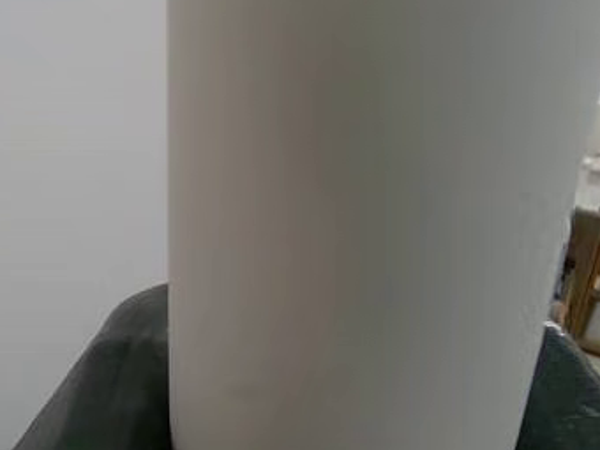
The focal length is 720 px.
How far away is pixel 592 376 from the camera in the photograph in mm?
70

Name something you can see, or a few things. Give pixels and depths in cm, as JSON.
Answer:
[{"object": "leg", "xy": [378, 297], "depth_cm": 5.3}]

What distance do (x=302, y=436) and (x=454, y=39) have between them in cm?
3.2

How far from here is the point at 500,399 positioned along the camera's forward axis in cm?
5.9

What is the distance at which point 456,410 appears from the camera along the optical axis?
5.7 cm

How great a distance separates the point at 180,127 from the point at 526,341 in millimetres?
33

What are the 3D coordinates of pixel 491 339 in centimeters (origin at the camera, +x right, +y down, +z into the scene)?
(1.5, 0.9, 5.7)

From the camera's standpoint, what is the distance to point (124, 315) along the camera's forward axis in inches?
3.00

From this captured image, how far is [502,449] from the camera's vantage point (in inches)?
2.41

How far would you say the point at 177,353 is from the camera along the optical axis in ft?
0.197

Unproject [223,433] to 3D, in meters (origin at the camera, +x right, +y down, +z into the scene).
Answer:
(-0.006, 0.017, 0.058)

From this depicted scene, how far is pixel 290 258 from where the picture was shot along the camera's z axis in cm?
5.4

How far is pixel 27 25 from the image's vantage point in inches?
21.81

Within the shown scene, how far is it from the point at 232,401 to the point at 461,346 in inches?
0.73
